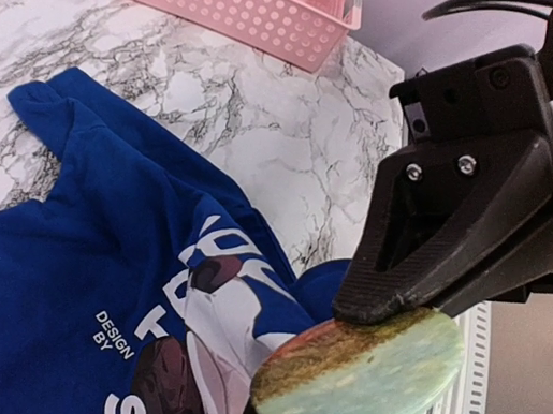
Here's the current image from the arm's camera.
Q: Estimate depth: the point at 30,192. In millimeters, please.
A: 232
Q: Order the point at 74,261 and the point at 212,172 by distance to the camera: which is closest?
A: point at 74,261
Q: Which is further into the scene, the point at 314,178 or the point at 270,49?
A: point at 270,49
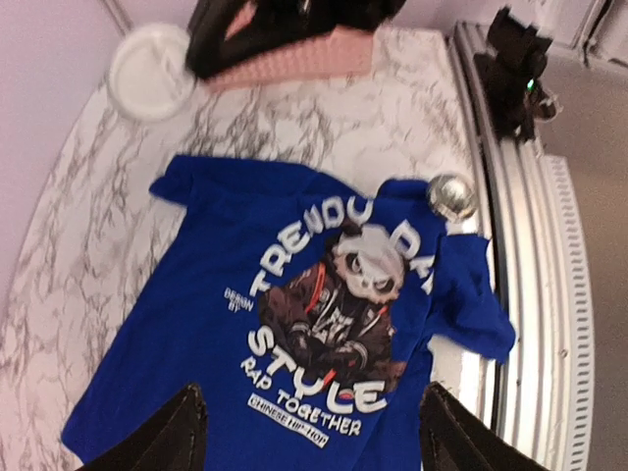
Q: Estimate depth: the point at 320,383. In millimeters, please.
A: 310
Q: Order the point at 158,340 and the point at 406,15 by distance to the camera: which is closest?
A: point at 158,340
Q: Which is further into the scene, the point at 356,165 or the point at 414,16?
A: point at 414,16
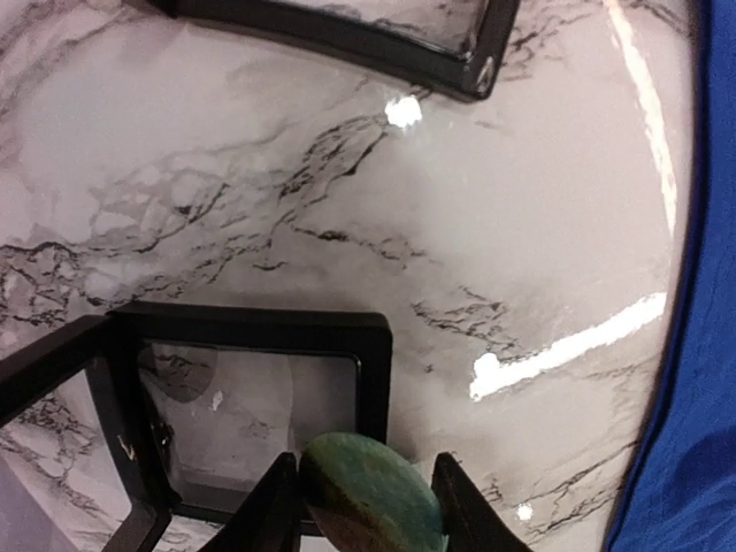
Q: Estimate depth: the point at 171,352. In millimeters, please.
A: 93
